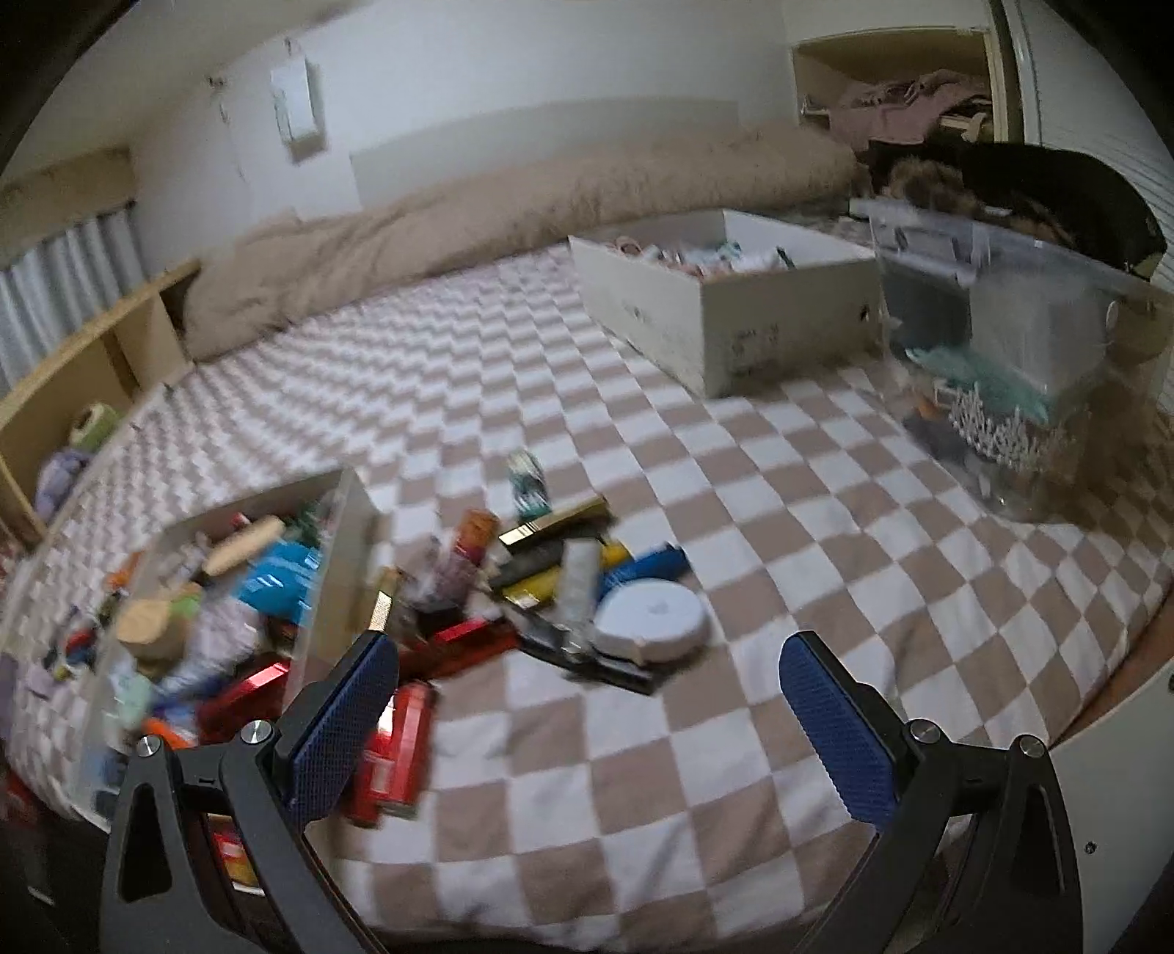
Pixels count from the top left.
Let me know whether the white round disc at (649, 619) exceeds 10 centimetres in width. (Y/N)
N.

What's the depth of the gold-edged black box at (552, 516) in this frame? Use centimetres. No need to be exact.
Approximately 29 centimetres.

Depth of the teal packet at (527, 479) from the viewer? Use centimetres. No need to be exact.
Approximately 33 centimetres.

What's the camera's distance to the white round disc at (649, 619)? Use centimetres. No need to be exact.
Approximately 22 centimetres.

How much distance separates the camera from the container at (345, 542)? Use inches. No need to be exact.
Approximately 11 inches.

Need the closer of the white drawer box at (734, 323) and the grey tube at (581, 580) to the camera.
The grey tube.

